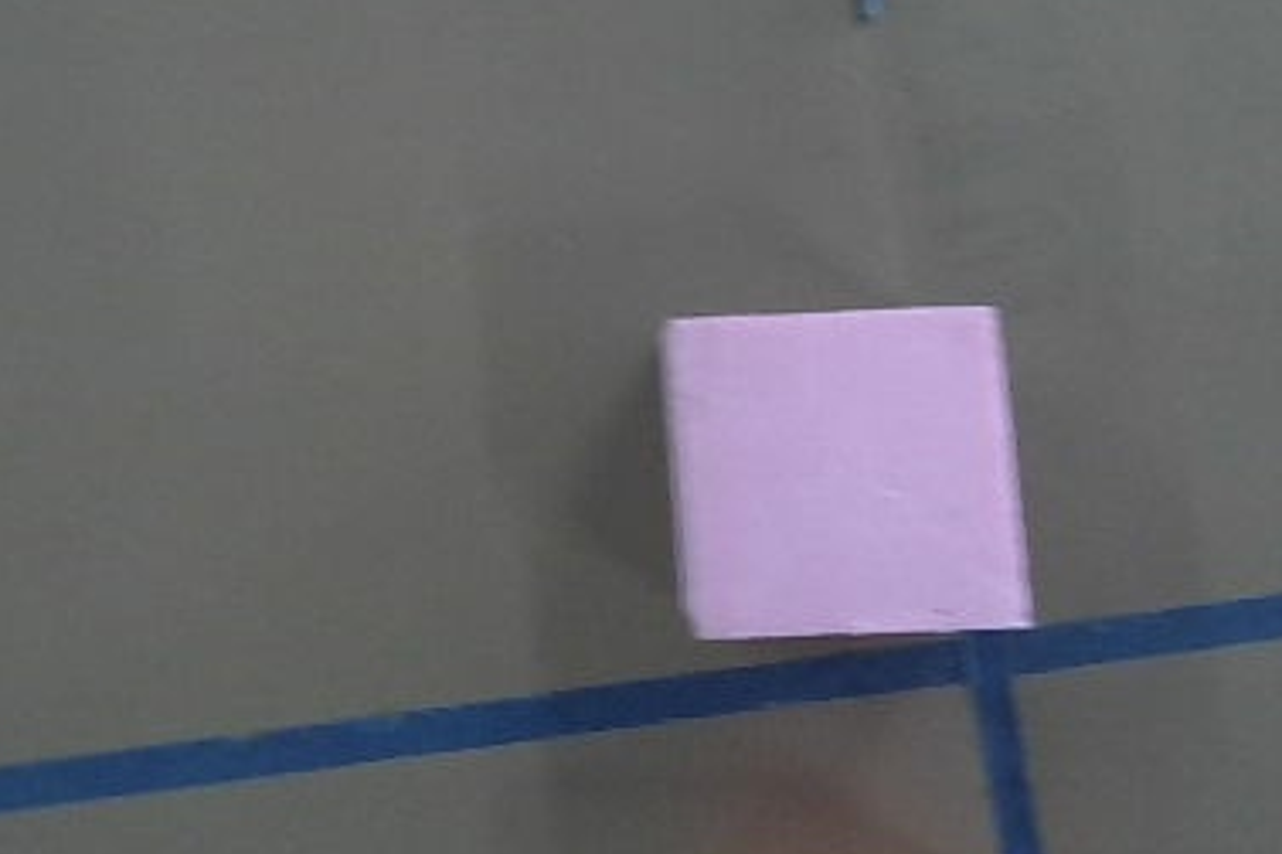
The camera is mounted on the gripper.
### For a 4 inches opening, is the pink block at (838, 440) narrow enough? Reply YES or NO.
YES.

### Range to the pink block at (838, 440) in inches? Answer in a sentence.
The image puts the pink block at (838, 440) at a depth of 12.3 inches.

